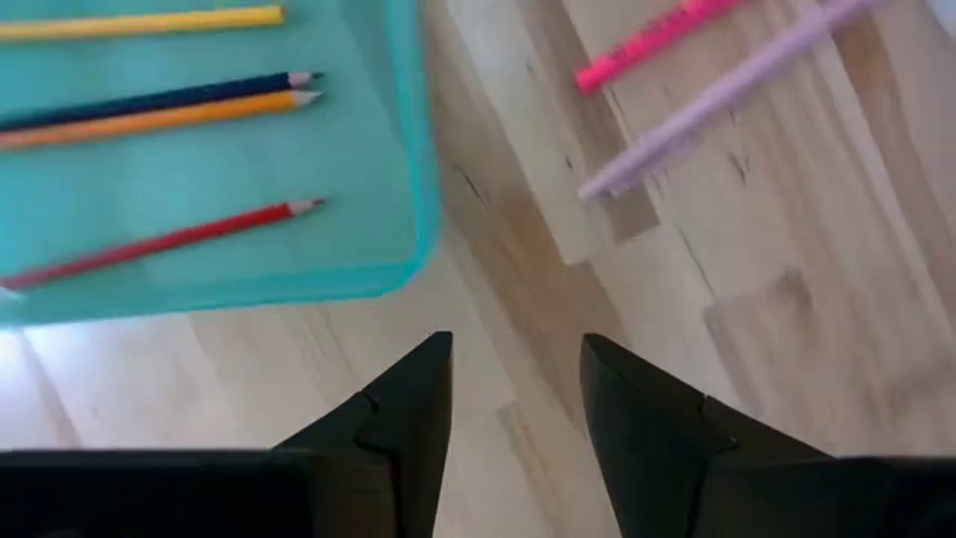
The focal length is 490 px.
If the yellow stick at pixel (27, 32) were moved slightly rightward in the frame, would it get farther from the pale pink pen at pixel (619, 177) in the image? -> no
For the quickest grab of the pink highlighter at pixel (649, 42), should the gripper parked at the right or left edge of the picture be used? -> right
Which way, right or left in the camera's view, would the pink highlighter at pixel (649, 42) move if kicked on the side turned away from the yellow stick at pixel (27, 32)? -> left
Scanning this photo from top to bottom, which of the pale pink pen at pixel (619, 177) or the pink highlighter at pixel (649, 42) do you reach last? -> the pale pink pen
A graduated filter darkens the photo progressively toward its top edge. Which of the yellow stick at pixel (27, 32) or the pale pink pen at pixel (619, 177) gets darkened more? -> the yellow stick
